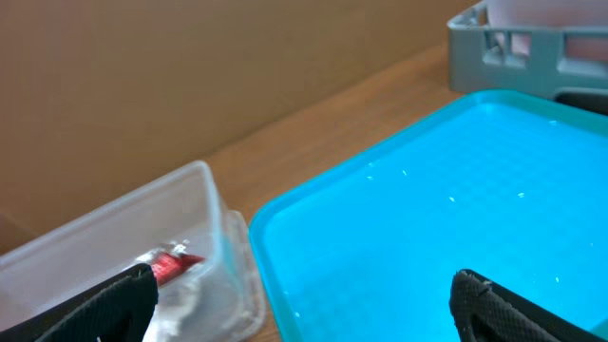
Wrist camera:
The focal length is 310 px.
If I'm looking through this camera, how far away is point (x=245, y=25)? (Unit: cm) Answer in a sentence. The camera is separated from point (x=245, y=25) by 54.6 centimetres.
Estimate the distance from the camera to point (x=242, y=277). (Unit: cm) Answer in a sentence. The camera's distance to point (x=242, y=277) comes out to 30.8 centimetres.
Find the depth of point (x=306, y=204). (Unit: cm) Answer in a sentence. The depth at point (x=306, y=204) is 41.2 centimetres.
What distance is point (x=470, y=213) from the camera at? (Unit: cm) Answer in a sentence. The depth of point (x=470, y=213) is 31.7 centimetres.
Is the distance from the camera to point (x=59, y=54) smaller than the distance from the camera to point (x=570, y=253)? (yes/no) No
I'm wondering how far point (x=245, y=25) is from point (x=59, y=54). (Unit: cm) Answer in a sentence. The estimated distance from point (x=245, y=25) to point (x=59, y=54) is 30.2 centimetres.
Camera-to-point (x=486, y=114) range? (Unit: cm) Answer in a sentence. Point (x=486, y=114) sits 43.0 centimetres from the camera.
